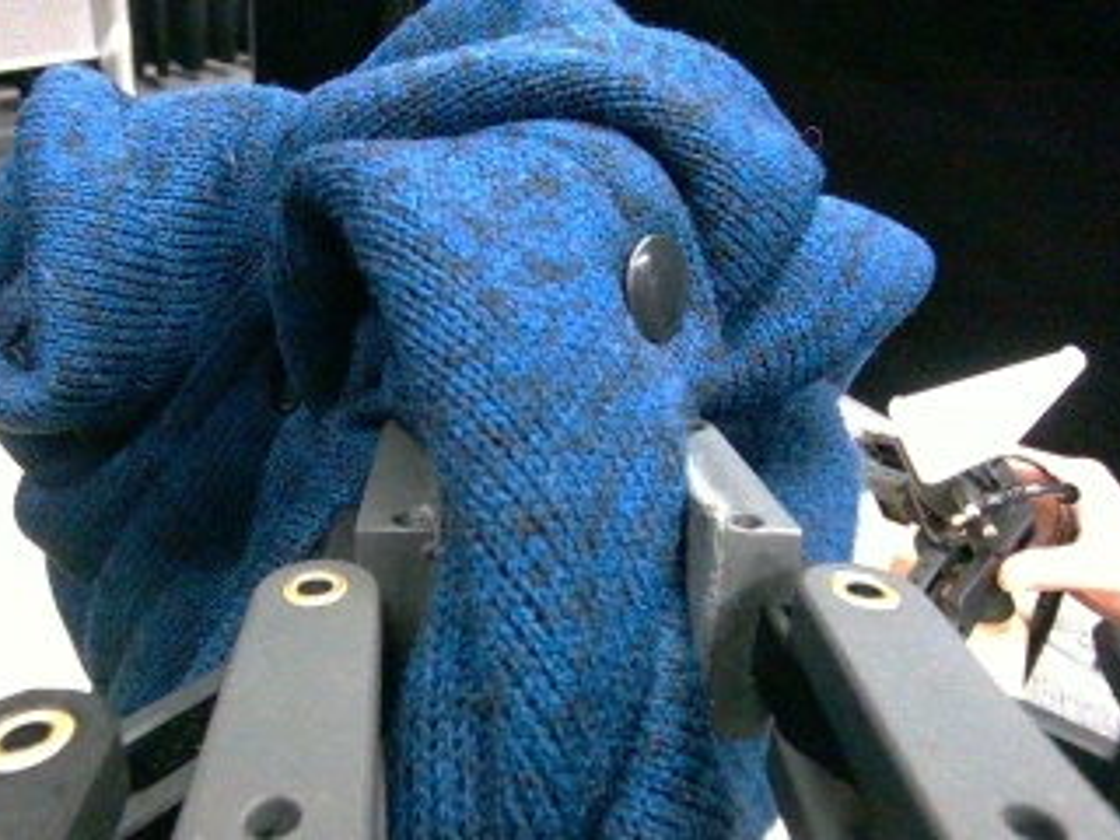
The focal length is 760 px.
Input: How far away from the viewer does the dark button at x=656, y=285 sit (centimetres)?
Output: In this image, the depth of the dark button at x=656, y=285 is roughly 8.5 cm.
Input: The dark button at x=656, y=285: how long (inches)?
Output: In real life, the dark button at x=656, y=285 is about 0.5 in long.
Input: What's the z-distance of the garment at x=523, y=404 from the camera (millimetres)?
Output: The camera is separated from the garment at x=523, y=404 by 74 mm.
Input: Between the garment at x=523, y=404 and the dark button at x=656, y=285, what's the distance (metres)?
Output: In the real scene, the garment at x=523, y=404 and the dark button at x=656, y=285 are separated by 0.023 m, point to point.
